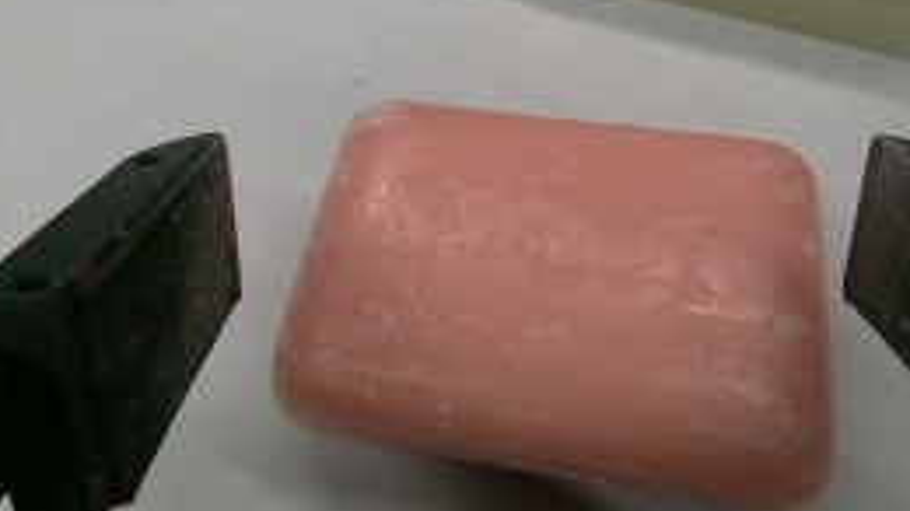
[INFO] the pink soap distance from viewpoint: 4 inches
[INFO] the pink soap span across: 3 inches
